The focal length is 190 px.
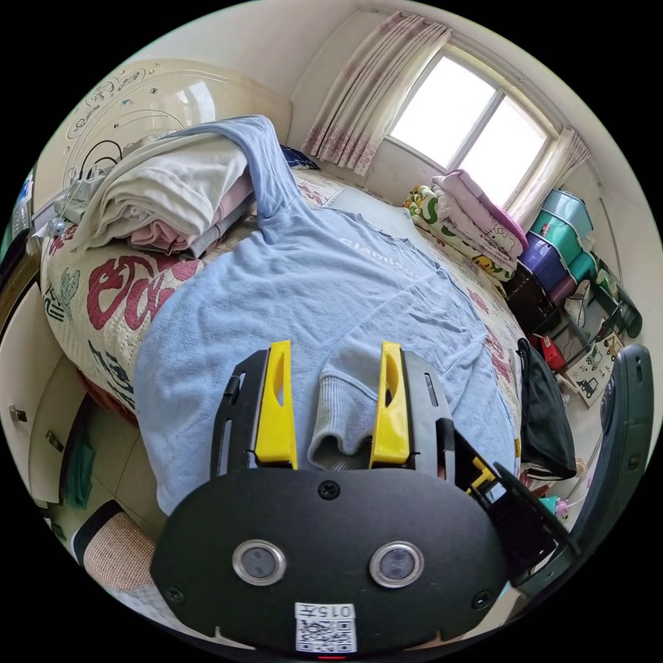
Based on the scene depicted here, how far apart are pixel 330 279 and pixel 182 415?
25.9cm

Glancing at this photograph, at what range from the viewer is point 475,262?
1146 millimetres

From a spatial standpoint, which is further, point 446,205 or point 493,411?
point 446,205

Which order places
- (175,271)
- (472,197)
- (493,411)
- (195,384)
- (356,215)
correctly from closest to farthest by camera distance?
(195,384)
(175,271)
(493,411)
(356,215)
(472,197)

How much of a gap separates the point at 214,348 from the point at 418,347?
0.268 meters

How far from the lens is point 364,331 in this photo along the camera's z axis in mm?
251

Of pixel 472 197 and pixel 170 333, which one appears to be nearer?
pixel 170 333

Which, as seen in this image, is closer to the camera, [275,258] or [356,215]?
[275,258]

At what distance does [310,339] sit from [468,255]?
1490 mm

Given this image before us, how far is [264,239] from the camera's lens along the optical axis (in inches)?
12.97

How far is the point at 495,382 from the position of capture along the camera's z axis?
33.5cm

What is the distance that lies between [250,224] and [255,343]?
0.324 meters

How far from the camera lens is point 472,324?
421 mm

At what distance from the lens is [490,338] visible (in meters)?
0.517

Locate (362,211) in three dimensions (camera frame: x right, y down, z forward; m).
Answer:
(0.125, -0.533, 0.714)

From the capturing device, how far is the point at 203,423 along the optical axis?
0.404 ft

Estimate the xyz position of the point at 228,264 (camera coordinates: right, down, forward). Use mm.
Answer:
(-152, -106, 246)

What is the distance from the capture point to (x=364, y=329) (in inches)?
9.99

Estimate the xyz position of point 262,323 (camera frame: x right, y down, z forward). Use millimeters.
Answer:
(-77, -16, 201)

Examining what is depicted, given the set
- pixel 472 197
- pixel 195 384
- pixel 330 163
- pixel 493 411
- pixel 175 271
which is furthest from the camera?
pixel 330 163

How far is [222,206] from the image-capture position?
0.747ft

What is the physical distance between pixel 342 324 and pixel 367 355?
0.173 ft

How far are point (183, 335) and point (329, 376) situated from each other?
0.497 ft
